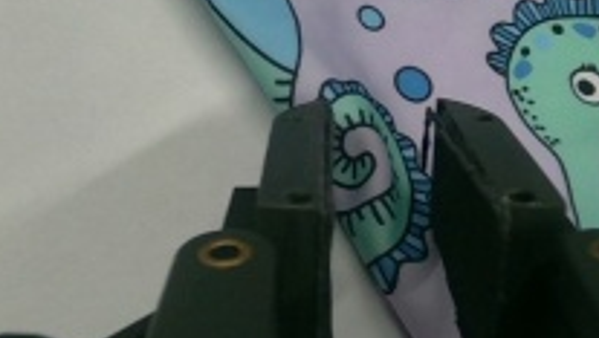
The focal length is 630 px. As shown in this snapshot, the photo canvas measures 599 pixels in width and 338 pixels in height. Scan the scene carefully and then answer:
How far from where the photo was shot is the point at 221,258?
0.071 m

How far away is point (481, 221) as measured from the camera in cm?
7.7

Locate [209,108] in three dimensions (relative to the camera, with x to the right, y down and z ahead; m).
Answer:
(-0.016, -0.011, 0.113)

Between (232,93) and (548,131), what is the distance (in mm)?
60

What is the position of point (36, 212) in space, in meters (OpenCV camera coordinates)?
(-0.041, 0.007, 0.100)

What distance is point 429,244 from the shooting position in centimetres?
9.5

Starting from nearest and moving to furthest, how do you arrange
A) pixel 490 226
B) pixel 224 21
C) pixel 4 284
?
pixel 490 226 → pixel 4 284 → pixel 224 21

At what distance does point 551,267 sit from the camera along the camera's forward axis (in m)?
0.071

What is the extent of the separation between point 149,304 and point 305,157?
0.121ft

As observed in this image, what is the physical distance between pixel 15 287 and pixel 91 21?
1.90 inches

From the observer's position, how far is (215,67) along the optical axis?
11.6cm

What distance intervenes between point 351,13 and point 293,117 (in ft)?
0.107

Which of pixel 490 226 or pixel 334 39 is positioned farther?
pixel 334 39

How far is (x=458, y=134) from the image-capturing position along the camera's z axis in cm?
8.9

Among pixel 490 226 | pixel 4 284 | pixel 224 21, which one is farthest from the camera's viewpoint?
pixel 224 21

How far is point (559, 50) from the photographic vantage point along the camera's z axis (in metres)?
0.130

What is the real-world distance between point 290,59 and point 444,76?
0.032 m

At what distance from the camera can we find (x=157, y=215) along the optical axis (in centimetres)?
10.4

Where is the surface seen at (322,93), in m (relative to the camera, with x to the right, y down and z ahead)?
(0.004, -0.012, 0.101)

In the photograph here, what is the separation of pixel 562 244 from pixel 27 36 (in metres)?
0.093

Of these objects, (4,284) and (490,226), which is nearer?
(490,226)

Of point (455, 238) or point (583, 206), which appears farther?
point (583, 206)

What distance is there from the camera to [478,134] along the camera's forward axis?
0.088m
